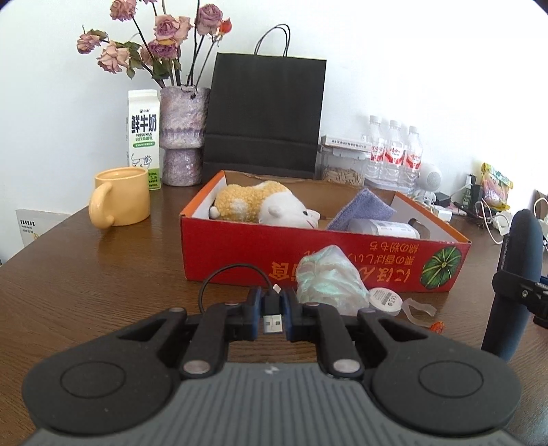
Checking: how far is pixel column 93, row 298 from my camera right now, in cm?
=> 20.0 cm
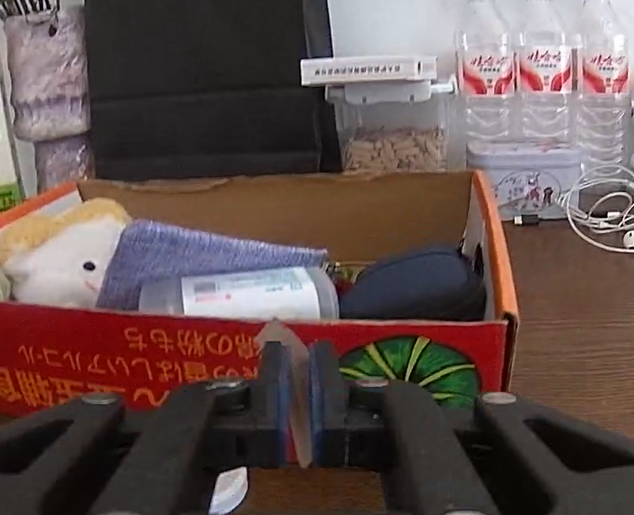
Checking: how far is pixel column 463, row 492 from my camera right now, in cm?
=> 6.5 cm
